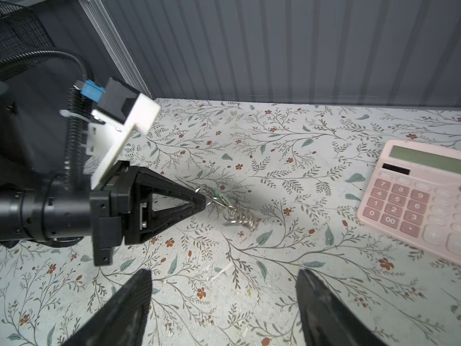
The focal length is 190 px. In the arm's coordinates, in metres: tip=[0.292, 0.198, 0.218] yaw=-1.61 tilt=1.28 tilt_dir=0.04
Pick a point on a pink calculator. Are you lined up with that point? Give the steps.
Pink calculator: pixel (423, 202)
Where the gripper would land if lowered vertically: (265, 341)
Error right in the image ≈ 0.239 m
Error up in the image ≈ 0.126 m
Image right, in the arm's axes = (cos(yaw), sin(yaw)) = (cos(-1.61), sin(-1.61)) = (-0.039, -0.999)
Image up, in the arm's axes = (-sin(yaw), cos(yaw)) = (0.999, -0.039)
Move = error right * image right + error up * image up = 0.239 * (-0.039, -0.999) + 0.126 * (0.999, -0.039) = (0.117, -0.244) m
Goal = tip + move = (0.292, 0.198) + (0.117, -0.244) = (0.409, -0.046) m
Distance to move = sqrt(0.117^2 + (-0.244)^2) = 0.271 m
Lined up (within 0.02 m)? 0.271 >= 0.02, so no
